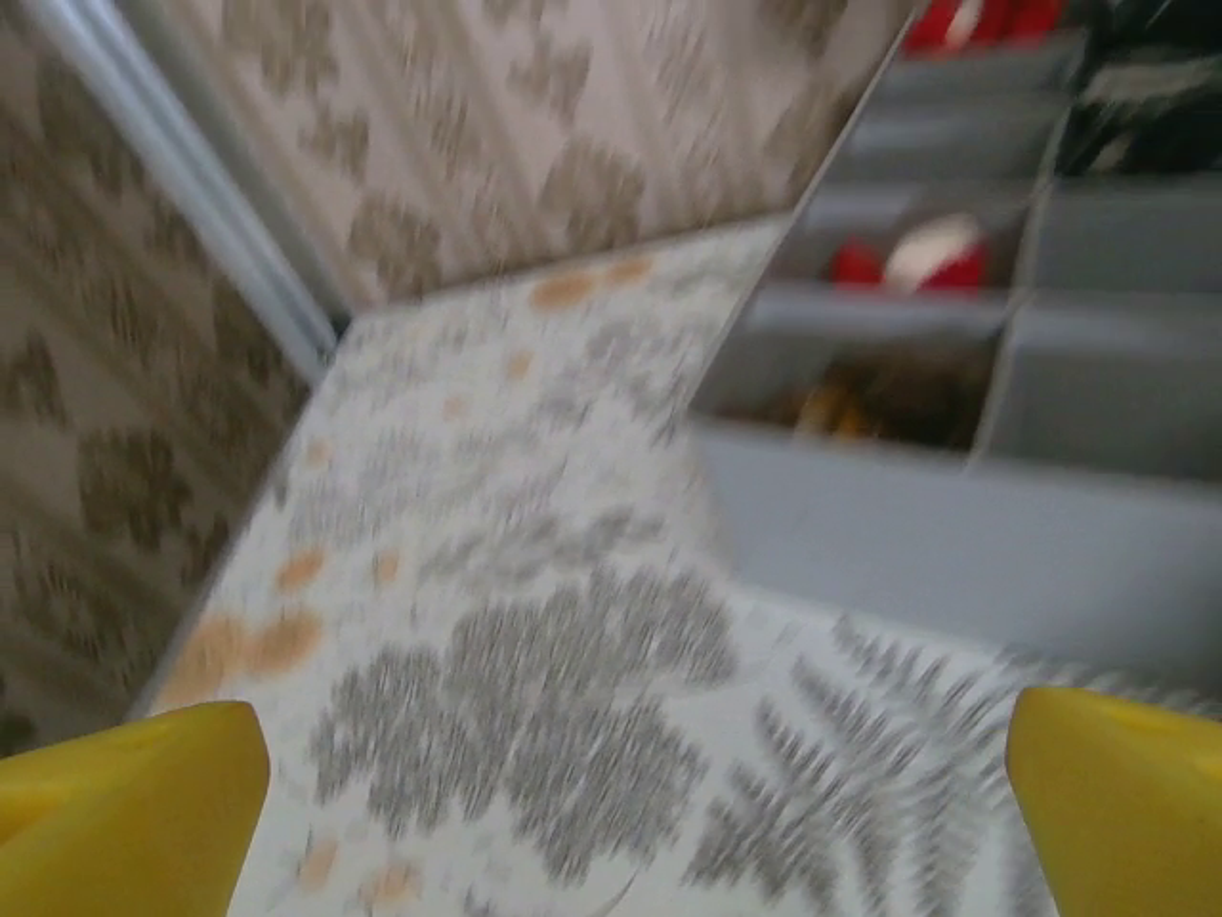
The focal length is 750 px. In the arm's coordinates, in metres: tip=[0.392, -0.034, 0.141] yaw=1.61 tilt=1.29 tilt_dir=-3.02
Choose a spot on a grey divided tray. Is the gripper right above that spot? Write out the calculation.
Grey divided tray: pixel (993, 516)
Going straight down, the gripper lands: below the picture
Offset right in the picture: about 0.074 m
Offset up in the picture: about 0.075 m
Picture right, in the arm's axes = (cos(yaw), sin(yaw)) = (cos(1.61), sin(1.61)) = (-0.039, 0.999)
Picture up, in the arm's axes = (-sin(yaw), cos(yaw)) = (-0.999, -0.039)
Move = offset right * picture right + offset up * picture up = 0.074 * (-0.039, 0.999) + 0.075 * (-0.999, -0.039) = (-0.078, 0.071) m
Target = tip + move = (0.392, -0.034) + (-0.078, 0.071) = (0.314, 0.037) m
Distance to move = sqrt((-0.078)^2 + 0.071^2) = 0.105 m
Lined up (within 0.02 m)? 0.105 >= 0.02, so no
